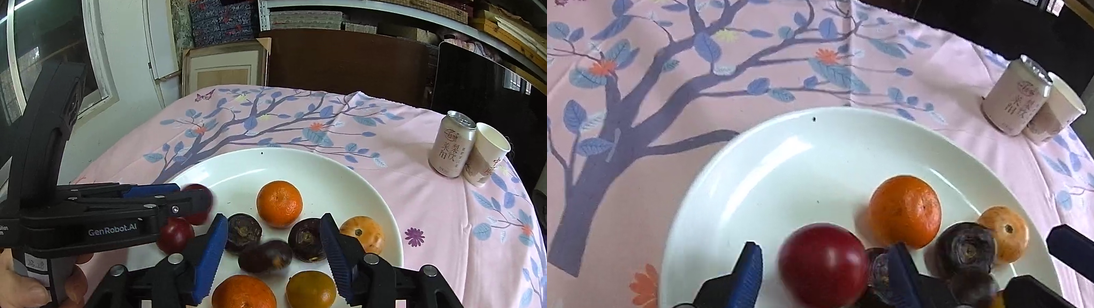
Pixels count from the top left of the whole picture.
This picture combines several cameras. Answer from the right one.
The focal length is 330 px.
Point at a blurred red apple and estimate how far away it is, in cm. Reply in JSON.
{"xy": [824, 265], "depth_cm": 12.2}
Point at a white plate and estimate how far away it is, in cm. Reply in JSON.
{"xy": [808, 160], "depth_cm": 21.0}
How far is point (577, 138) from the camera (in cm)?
18.0
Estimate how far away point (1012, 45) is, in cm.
101.6
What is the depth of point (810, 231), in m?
0.130
